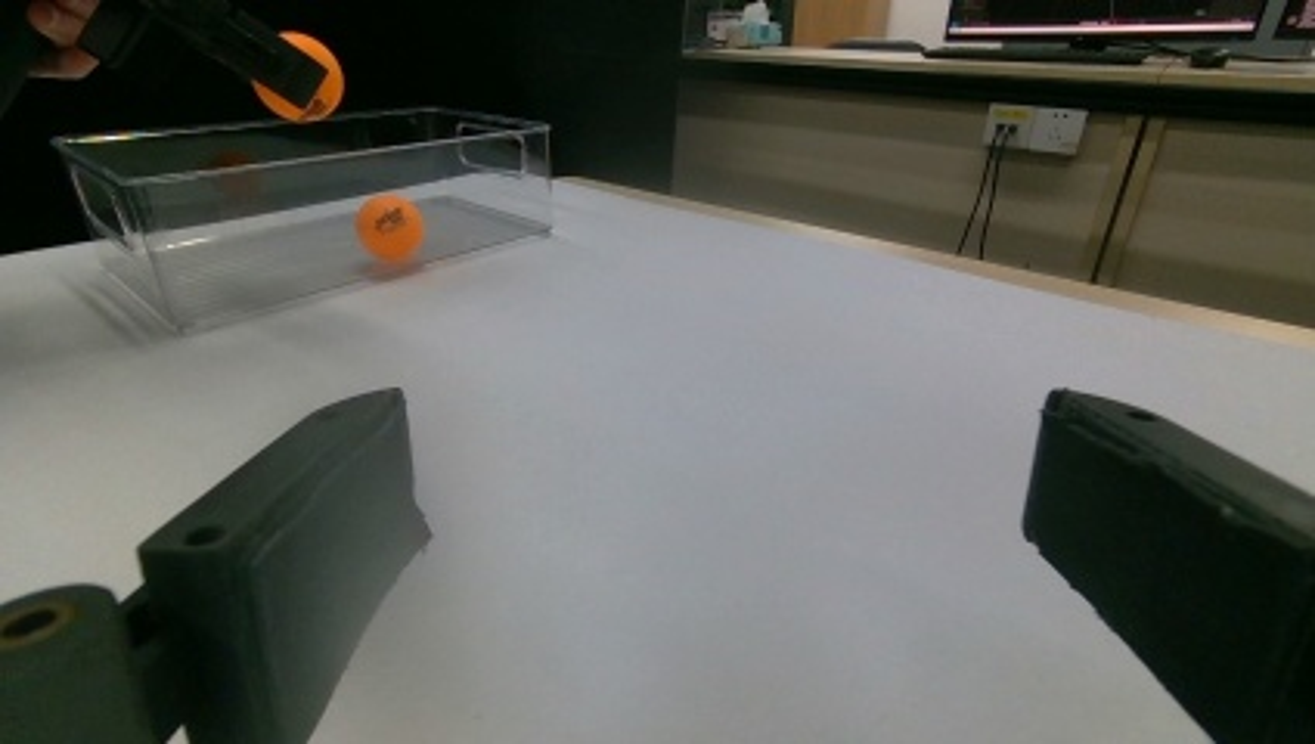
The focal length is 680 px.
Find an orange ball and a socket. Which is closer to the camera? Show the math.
Orange ball: pixel (389, 221), depth ≈ 39.5 cm
Socket: pixel (1006, 116), depth ≈ 131.9 cm
Depths: 39.5 < 131.9
Answer: orange ball
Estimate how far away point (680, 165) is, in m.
1.92
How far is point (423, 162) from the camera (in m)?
0.40
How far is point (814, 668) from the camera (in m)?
0.17
